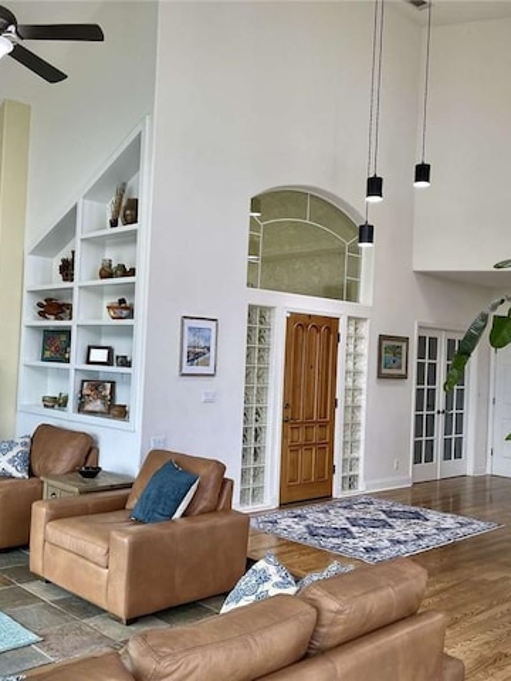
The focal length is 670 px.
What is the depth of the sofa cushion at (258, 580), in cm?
232.4
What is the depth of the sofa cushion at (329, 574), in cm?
245.5
